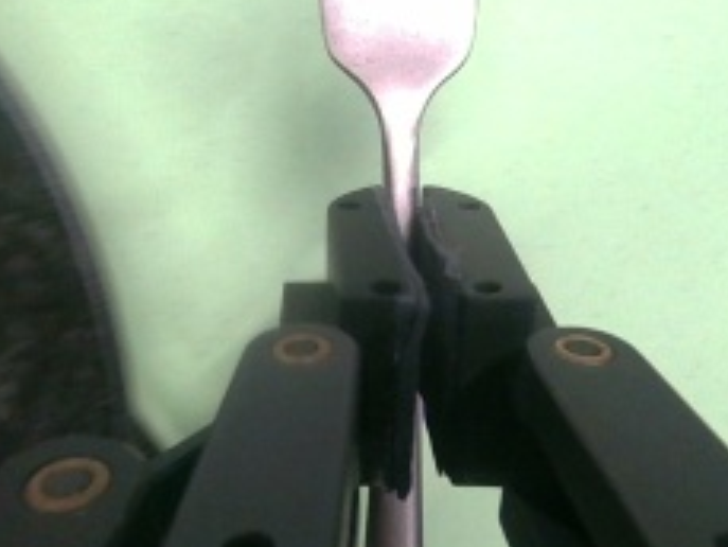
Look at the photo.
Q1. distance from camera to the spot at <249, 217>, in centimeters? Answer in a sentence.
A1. From the lens, the spot at <249, 217> is about 13.1 centimeters away.

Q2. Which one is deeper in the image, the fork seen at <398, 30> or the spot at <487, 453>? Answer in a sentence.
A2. Between the spot at <487, 453> and the fork seen at <398, 30>, the one lying at greater depth is the fork seen at <398, 30>.

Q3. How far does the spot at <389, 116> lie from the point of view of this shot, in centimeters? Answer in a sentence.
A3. The spot at <389, 116> is at a depth of 10.7 centimeters.

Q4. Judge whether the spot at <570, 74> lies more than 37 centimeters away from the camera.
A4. No.

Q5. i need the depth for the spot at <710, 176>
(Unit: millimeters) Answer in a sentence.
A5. Looking through the camera, the spot at <710, 176> is about 160 millimeters away.

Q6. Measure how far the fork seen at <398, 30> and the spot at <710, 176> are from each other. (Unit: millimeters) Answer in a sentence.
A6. From the fork seen at <398, 30> to the spot at <710, 176> it is 92 millimeters.

